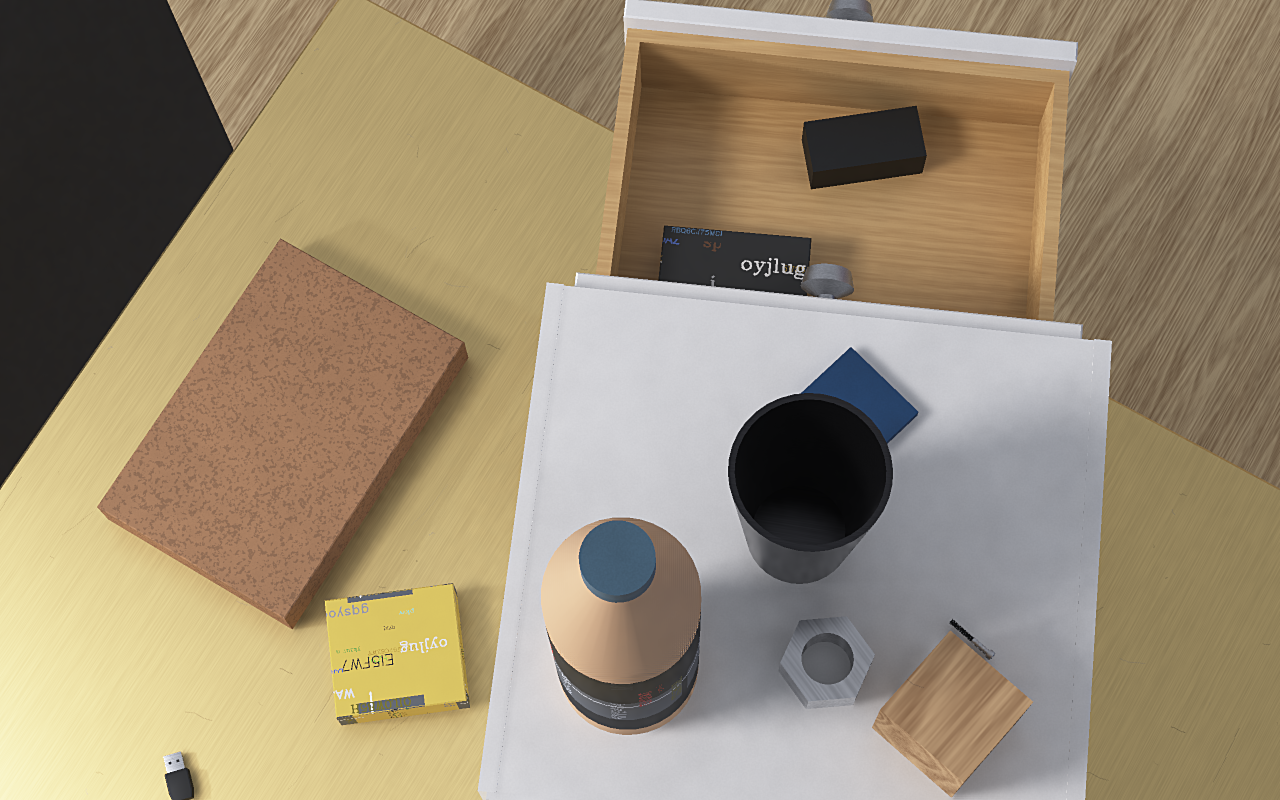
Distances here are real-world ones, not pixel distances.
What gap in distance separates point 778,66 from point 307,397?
1.422 feet

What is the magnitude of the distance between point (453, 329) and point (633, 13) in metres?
0.377

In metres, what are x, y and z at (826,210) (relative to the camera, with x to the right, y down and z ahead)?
(0.109, -0.110, 1.371)

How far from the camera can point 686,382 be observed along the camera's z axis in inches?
45.66

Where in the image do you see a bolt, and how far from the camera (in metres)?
[973, 640], 1.115 metres

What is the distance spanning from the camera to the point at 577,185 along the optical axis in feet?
5.491

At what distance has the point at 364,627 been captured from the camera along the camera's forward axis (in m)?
1.551

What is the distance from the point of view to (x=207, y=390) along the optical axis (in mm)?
1595

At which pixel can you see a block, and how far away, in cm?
(951,713), 105.9 cm

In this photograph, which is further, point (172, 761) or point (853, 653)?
point (172, 761)

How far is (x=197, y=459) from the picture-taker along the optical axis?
158.0cm

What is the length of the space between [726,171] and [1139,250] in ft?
4.481

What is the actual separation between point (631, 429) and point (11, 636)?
2.020 ft

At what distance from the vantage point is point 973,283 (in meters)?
1.356

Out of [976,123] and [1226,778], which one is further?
[1226,778]

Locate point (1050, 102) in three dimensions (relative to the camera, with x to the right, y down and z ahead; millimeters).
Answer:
(233, -169, 1338)

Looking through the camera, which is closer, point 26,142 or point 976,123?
point 976,123

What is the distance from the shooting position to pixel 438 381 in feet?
5.233

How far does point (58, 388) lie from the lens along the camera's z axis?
7.299 feet
